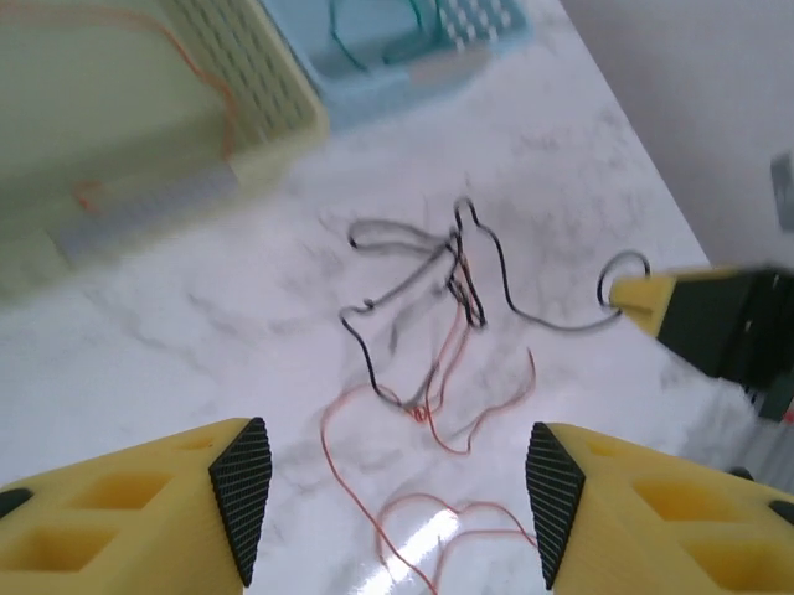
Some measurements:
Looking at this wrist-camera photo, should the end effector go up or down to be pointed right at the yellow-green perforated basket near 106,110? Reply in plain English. Move up in the image.
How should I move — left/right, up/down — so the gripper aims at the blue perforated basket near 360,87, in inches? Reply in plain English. Adjust 1.0 inches left and 1.7 inches up.
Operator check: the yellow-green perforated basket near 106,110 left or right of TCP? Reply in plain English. The yellow-green perforated basket near 106,110? left.
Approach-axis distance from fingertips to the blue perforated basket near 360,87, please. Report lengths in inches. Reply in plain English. About 9.1 inches along the axis.
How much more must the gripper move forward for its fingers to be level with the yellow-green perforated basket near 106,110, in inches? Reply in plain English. 9.1 inches or so.
